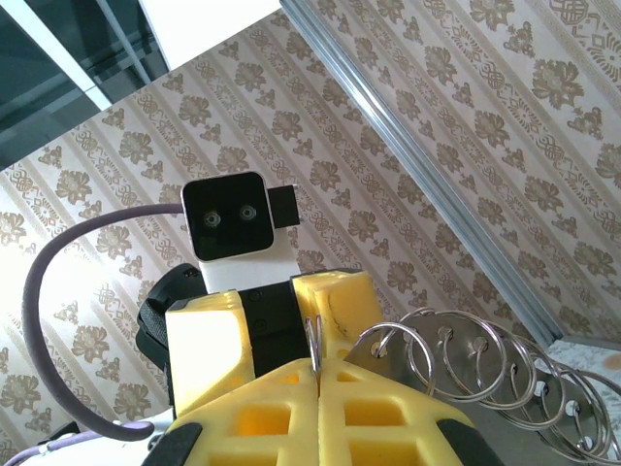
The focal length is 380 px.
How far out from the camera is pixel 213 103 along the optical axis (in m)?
0.802

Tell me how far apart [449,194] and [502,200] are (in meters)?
0.127

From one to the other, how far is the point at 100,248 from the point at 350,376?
77.7cm

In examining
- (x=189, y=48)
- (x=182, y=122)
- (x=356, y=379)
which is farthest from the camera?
(x=189, y=48)

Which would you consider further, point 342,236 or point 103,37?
point 103,37

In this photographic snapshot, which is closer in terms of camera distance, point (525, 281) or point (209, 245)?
point (209, 245)

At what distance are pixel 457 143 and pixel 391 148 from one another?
0.162 meters

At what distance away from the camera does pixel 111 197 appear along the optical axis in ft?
2.449

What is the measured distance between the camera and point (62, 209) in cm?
73.0

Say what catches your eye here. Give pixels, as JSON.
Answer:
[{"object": "keyring", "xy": [311, 342]}, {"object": "ring chain", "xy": [466, 364]}]

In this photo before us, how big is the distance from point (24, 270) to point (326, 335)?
81.7 cm

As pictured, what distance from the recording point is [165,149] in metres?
0.774

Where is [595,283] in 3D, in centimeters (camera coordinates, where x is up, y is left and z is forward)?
(-8.7, -48.0, 63.8)

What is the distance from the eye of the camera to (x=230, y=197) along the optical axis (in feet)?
0.627

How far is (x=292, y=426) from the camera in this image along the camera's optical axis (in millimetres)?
63

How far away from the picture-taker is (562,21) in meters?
0.431

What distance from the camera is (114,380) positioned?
70.6cm

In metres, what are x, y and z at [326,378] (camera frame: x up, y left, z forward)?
(-0.030, -0.003, 0.079)
